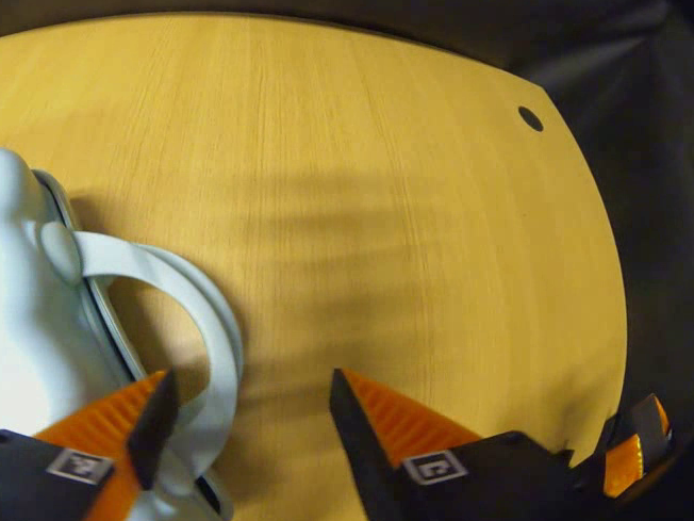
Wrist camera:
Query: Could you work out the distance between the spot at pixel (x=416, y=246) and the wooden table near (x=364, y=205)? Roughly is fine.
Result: Approx. 7 cm.
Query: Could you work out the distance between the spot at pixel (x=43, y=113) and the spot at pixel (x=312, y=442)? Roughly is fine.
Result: Approx. 46 cm.
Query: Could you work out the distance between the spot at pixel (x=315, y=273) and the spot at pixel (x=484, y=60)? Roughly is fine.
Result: Approx. 51 cm.
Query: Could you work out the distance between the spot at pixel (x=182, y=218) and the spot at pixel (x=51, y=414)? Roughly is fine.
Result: Approx. 20 cm.
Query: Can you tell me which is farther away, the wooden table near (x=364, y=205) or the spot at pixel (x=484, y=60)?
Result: The spot at pixel (x=484, y=60).
